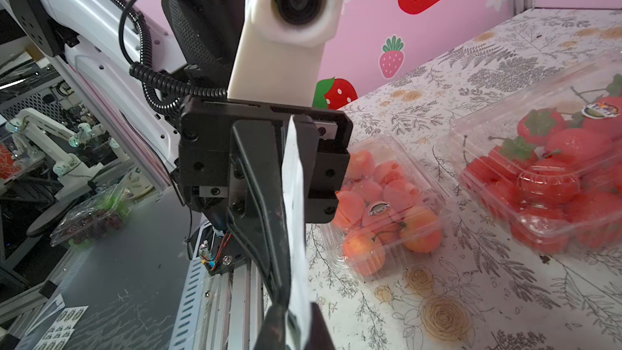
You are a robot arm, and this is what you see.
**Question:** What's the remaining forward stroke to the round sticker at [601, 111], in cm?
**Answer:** Approximately 17.1 centimetres.

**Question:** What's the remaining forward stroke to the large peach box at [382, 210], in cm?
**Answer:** Approximately 18.9 centimetres.

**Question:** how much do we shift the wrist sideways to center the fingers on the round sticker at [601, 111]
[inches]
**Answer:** From here, 10.5 inches to the right.

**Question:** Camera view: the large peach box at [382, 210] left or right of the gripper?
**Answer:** It's right for the large peach box at [382, 210].

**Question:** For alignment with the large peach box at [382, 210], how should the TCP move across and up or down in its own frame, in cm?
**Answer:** You'd move 9.9 centimetres to the right and 8.8 centimetres down.

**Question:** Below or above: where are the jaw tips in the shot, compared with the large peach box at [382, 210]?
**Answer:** In the shot, the jaw tips are below the large peach box at [382, 210].

